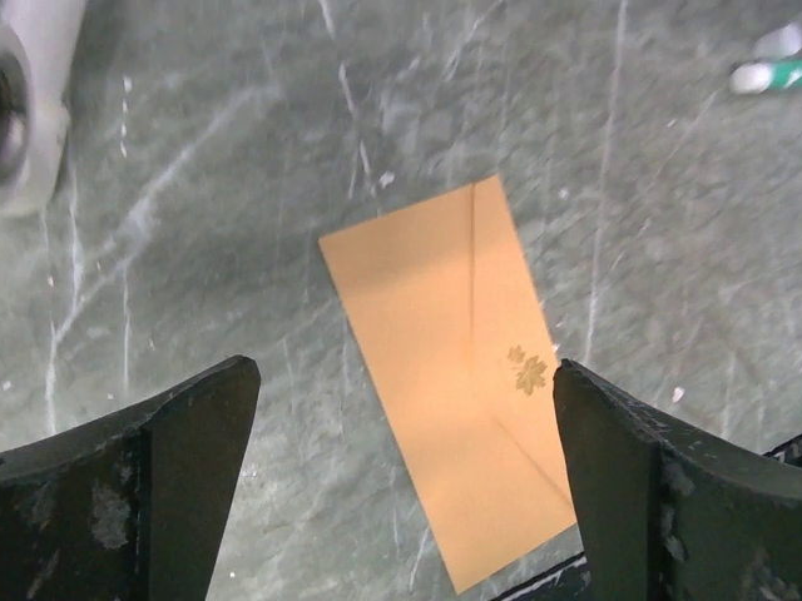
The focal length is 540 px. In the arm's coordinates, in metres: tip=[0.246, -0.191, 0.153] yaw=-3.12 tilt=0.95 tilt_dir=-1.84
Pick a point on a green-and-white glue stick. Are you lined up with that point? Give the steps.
Green-and-white glue stick: at (761, 75)
Where the gripper would land, going straight down: (314, 339)
Gap right in the image ≈ 0.292 m
Gap up in the image ≈ 0.176 m
Image right, in the arm's axes = (cos(yaw), sin(yaw)) = (cos(-3.12), sin(-3.12)) = (-1.000, -0.022)
Image up, in the arm's axes = (-sin(yaw), cos(yaw)) = (0.022, -1.000)
Move = gap right × image right + gap up × image up = 0.292 × (-1.000, -0.022) + 0.176 × (0.022, -1.000) = (-0.288, -0.182) m
New position = tip + move = (0.246, -0.191) + (-0.288, -0.182) = (-0.042, -0.373) m
Length of the move = √((-0.288)² + (-0.182)²) = 0.341 m
Lined up (within 0.02 m)? 0.341 ≥ 0.02, so no
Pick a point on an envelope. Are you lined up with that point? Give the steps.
Envelope: at (429, 263)
Where the gripper would land, going straight down: (314, 339)
Gap right in the image ≈ 0.063 m
Gap up in the image ≈ 0.042 m
Image right, in the arm's axes = (cos(yaw), sin(yaw)) = (cos(-3.12), sin(-3.12)) = (-1.000, -0.022)
Image up, in the arm's axes = (-sin(yaw), cos(yaw)) = (0.022, -1.000)
Move = gap right × image right + gap up × image up = 0.063 × (-1.000, -0.022) + 0.042 × (0.022, -1.000) = (-0.062, -0.043) m
New position = tip + move = (0.246, -0.191) + (-0.062, -0.043) = (0.184, -0.234) m
Length of the move = √((-0.062)² + (-0.043)²) = 0.075 m
Lined up (within 0.02 m)? 0.075 ≥ 0.02, so no
